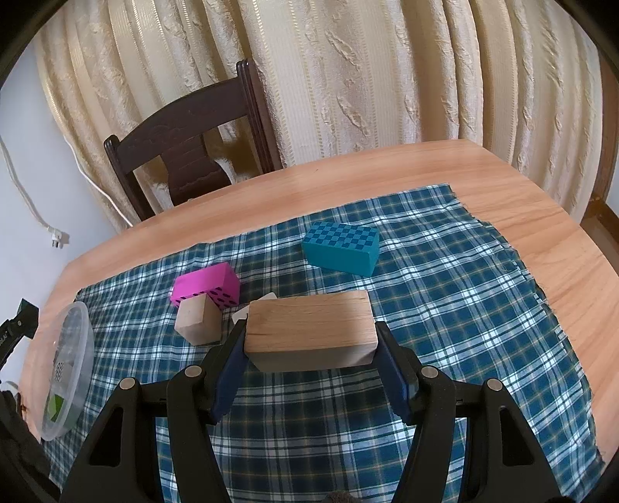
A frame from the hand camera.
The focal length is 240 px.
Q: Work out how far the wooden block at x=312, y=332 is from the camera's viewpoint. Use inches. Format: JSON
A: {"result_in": 4.0}
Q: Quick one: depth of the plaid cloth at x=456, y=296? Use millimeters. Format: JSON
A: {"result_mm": 156}
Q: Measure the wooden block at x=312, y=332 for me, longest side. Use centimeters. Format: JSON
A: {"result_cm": 5.9}
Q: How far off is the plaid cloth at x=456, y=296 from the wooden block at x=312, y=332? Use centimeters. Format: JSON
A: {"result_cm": 12.3}
